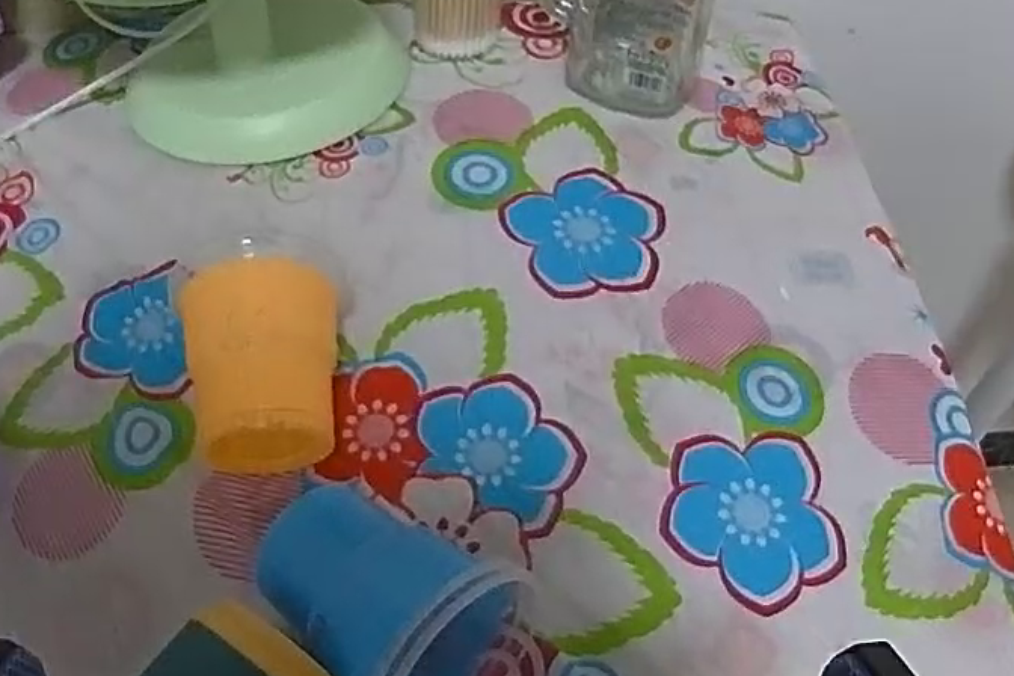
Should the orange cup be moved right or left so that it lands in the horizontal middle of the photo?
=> right
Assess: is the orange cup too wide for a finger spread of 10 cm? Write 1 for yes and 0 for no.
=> 0
